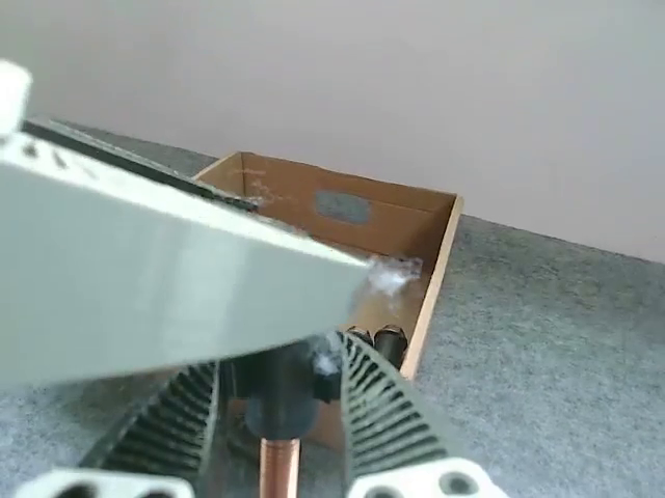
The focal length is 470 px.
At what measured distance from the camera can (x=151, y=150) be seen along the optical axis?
553mm

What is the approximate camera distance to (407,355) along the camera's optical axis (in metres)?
0.21

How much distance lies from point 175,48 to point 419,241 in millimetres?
330

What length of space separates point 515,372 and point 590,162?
0.661ft

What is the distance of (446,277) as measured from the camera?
0.37 m

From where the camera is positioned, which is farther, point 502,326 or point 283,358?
point 502,326

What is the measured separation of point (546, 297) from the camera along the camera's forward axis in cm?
35.6

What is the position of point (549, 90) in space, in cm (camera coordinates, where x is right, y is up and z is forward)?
(17.7, 11.9, 37.6)

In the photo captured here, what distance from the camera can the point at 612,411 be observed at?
10.61 inches

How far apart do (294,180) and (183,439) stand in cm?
32.0

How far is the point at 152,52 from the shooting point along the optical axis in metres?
0.51

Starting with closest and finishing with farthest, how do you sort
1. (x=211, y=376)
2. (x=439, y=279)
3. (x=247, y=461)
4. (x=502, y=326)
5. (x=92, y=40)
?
1. (x=211, y=376)
2. (x=247, y=461)
3. (x=439, y=279)
4. (x=502, y=326)
5. (x=92, y=40)

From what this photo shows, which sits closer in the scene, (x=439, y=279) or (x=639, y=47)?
(x=439, y=279)

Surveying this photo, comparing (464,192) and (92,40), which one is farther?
(92,40)

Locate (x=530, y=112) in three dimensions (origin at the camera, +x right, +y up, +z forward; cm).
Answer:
(16.8, 10.5, 38.9)

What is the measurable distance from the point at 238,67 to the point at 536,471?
0.42m

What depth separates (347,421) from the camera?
0.09 m

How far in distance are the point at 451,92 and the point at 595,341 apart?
0.23 m

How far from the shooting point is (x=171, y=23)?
0.48 m

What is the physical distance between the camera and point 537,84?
14.87 inches

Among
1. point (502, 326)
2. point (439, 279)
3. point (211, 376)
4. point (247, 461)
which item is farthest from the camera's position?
point (502, 326)

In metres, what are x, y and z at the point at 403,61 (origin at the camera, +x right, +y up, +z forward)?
(0.067, 0.155, 0.409)

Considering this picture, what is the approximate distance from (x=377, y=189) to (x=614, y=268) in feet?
0.69
